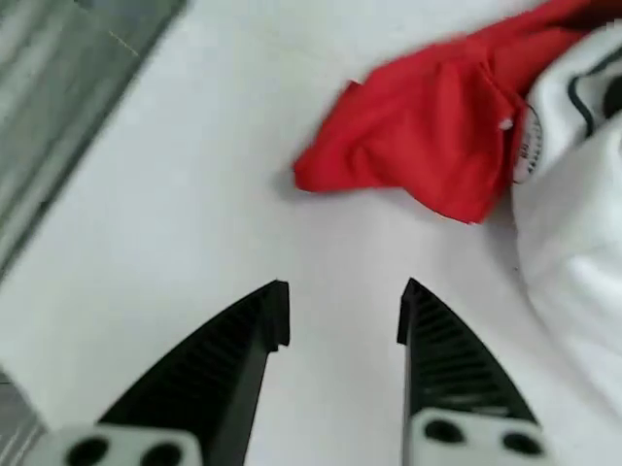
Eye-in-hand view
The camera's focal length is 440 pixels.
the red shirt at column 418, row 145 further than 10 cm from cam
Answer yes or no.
yes
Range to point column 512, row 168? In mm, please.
Roughly 198 mm from the viewpoint.
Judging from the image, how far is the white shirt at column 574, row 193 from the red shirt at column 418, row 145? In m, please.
About 0.079 m.
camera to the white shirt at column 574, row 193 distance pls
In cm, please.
The depth is 16.1 cm.
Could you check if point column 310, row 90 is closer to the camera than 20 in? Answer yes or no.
yes
